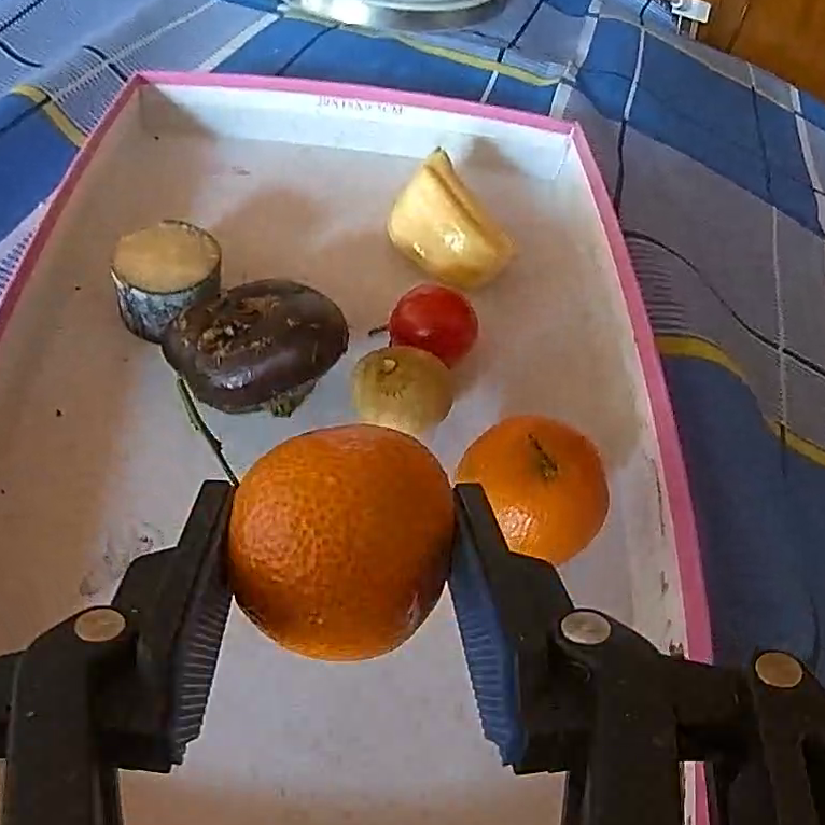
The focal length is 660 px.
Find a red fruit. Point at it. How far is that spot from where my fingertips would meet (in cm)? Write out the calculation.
Where the fingertips would meet: pixel (337, 498), depth ~ 13.1 cm
Red fruit: pixel (436, 320), depth ~ 19.3 cm
Ahead = object depth - fingertip depth = 19.3 - 13.1 = 6.2 cm
Right of the fingertips ~ 2.9 cm
Down from the fingertips ~ -3.6 cm
Distance = sqrt(ahead**2 + right**2 + down**2) = sqrt(6.2**2 + 2.9**2 + (-3.6)**2) = 7.7 cm
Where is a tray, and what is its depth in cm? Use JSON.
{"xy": [340, 821], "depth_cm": 12.2}
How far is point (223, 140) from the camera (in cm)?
27.0
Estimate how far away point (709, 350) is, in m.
0.204
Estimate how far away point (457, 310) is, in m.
0.195
